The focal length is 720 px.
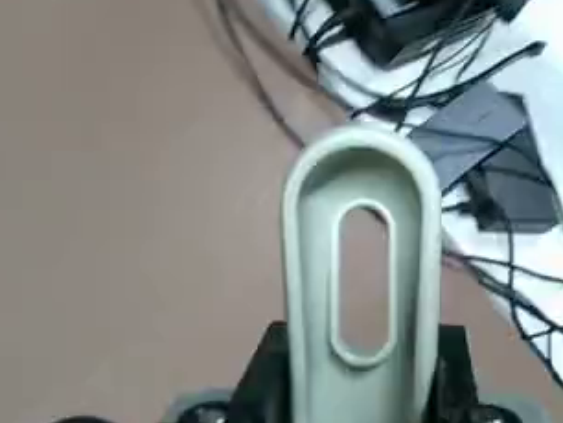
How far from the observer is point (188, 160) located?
572mm

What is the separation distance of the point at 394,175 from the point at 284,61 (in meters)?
0.52

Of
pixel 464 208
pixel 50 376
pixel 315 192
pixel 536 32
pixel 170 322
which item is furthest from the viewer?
pixel 536 32

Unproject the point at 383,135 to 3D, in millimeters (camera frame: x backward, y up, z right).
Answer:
(-145, 16, 21)

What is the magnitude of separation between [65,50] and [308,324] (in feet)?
1.54

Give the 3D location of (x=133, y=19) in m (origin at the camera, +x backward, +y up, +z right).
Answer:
(-0.603, 0.159, -0.121)

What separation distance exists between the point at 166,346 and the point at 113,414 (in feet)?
0.17

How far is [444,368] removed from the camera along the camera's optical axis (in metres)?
0.13

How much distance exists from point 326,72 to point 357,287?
0.21 metres

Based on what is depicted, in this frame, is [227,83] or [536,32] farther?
[536,32]

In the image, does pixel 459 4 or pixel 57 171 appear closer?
pixel 57 171

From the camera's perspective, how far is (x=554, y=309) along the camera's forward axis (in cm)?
66.0

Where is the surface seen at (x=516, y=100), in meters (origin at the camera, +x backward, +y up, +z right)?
(-0.705, 0.114, 0.241)

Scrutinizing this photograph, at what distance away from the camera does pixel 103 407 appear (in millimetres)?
478

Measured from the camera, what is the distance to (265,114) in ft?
2.03

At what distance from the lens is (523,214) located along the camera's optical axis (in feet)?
2.18

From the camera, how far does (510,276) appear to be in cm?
65.2

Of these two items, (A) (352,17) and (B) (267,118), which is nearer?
(B) (267,118)

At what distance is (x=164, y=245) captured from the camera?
53.6 cm

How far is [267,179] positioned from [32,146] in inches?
6.85

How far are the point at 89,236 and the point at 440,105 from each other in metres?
0.37

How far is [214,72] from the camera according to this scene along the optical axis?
0.61m

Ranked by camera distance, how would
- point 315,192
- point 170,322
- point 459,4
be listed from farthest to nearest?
point 459,4 > point 170,322 > point 315,192
